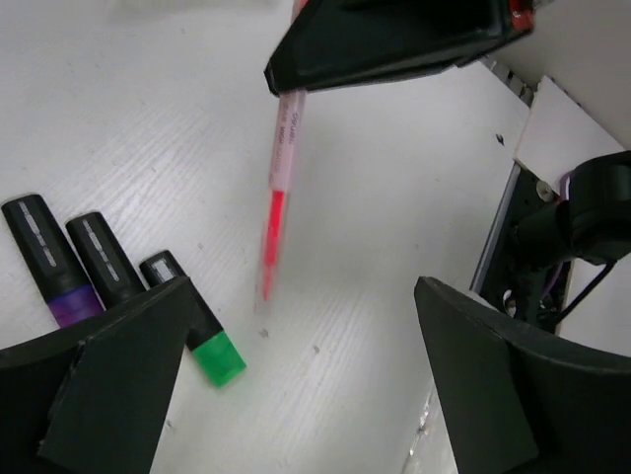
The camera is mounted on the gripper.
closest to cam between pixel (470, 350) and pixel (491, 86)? pixel (470, 350)
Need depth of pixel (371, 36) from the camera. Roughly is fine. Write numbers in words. fifteen centimetres
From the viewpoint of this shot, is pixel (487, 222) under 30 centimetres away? no
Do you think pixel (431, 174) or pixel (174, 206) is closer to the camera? pixel (174, 206)
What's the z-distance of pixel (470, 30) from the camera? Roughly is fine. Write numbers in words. fourteen centimetres
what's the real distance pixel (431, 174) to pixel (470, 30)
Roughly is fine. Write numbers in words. twenty-nine centimetres
